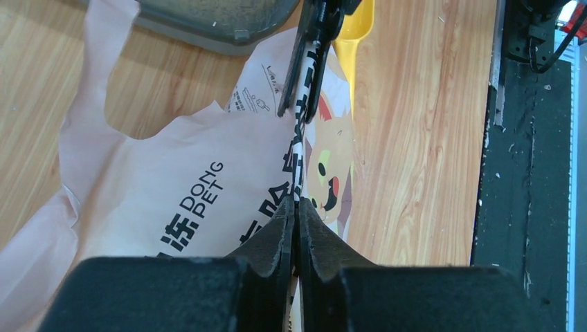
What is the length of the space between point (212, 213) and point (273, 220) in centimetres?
5.9

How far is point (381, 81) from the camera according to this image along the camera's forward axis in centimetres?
36.3

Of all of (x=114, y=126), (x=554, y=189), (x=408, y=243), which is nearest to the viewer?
(x=114, y=126)

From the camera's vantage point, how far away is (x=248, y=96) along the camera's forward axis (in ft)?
0.692

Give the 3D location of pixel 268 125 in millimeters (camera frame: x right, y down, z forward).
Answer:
(-18, -26, 179)

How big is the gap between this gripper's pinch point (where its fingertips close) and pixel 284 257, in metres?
0.066

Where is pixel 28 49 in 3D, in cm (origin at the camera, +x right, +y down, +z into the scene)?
(-27.7, -12.3, 30.4)

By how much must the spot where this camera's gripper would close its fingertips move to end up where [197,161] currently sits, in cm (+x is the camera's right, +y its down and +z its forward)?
(-5.6, -2.2, 1.9)

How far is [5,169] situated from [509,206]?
0.534m

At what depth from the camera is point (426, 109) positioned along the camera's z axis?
366mm

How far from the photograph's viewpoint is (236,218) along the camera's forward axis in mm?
153

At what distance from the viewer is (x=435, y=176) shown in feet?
1.145

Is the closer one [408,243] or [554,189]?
[408,243]

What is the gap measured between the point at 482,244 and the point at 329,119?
0.259 metres

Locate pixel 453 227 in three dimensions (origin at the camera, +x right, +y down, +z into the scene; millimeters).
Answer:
(177, 67, 339)

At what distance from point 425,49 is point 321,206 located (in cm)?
29.4

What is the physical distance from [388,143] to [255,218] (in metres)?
0.239

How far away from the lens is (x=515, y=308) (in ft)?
0.104

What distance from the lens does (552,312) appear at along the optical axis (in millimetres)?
331

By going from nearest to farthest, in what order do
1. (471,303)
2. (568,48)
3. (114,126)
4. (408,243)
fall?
(471,303) → (114,126) → (408,243) → (568,48)

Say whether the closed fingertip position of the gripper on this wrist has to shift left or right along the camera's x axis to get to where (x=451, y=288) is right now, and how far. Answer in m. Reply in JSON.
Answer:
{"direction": "right", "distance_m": 0.018}

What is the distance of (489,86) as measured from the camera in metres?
0.388

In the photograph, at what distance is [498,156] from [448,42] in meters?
0.162

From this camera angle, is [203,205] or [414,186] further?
[414,186]

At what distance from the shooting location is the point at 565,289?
0.340m

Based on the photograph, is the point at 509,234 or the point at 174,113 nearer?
the point at 174,113

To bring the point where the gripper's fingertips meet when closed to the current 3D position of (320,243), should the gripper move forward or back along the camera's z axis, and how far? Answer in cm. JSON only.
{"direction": "back", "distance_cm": 6.0}
